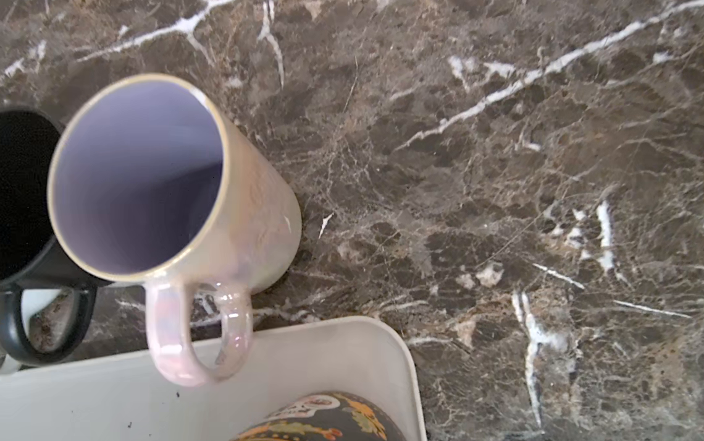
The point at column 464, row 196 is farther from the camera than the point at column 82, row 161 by 0.07 metres.
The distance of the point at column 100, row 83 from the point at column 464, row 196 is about 0.30 metres.
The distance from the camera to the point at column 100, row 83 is 0.34 metres.
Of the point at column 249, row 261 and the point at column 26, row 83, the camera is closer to the point at column 249, row 261.
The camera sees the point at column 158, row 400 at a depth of 0.27 metres.
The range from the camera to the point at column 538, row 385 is 0.24 metres.
